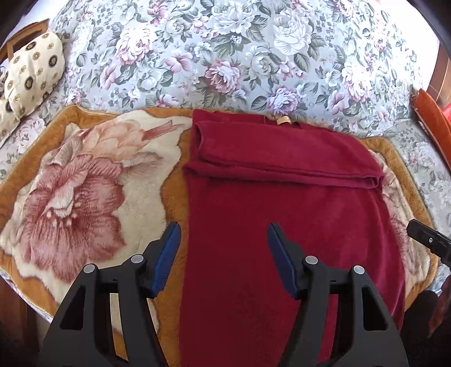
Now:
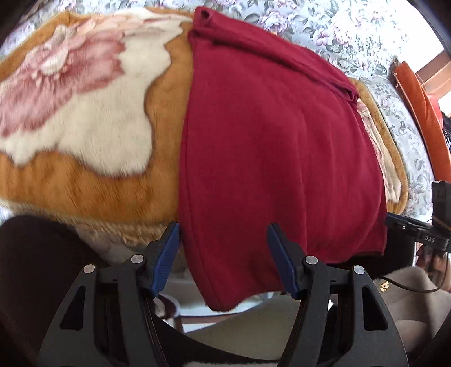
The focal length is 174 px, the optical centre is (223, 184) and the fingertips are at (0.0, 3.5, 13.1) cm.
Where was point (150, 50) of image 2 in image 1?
[147, 201]
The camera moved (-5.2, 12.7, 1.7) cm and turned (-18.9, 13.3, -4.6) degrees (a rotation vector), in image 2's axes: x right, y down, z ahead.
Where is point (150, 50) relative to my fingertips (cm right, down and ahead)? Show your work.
In image 1: (147, 201)
Lens distortion: too large to triangulate
Depth by eye ≈ 16.9 cm
Right of the camera ≈ -9.9 cm
Down from the camera ≈ -18.3 cm
Offset = (right, down, depth) - fingertips = (-9.9, -18.3, 16.9) - (0.0, 3.5, 13.1) = (-9.9, -21.8, 3.8) cm
Between the fingers? no
